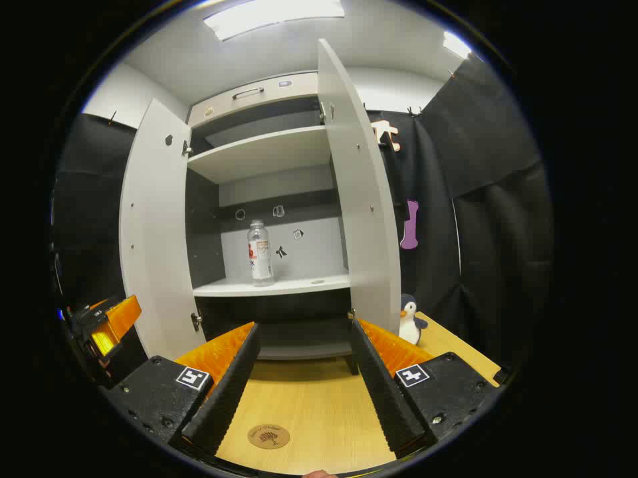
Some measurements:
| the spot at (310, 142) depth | 58.1 centimetres |
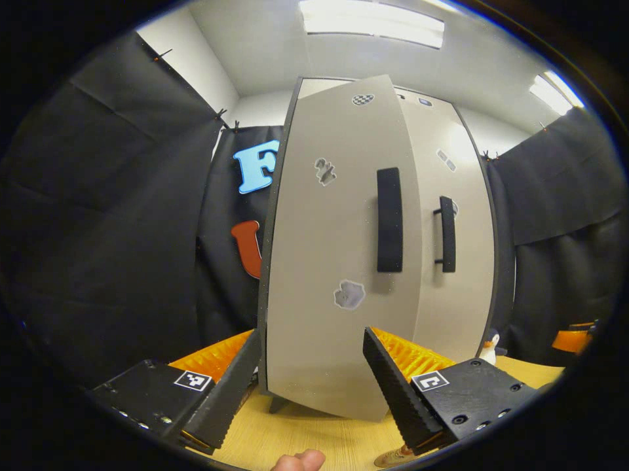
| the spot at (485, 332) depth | 30.1 centimetres |
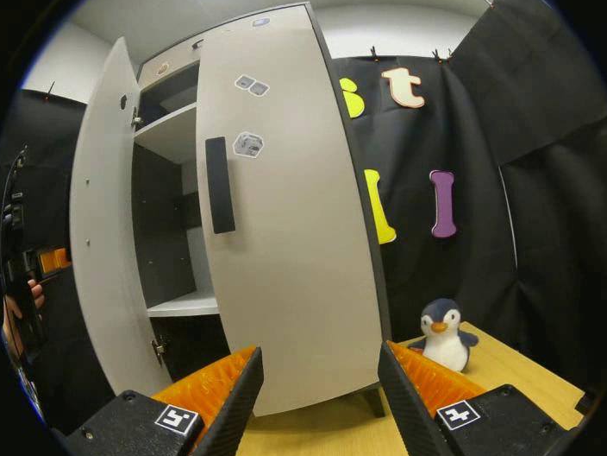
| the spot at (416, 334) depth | 84.4 centimetres |
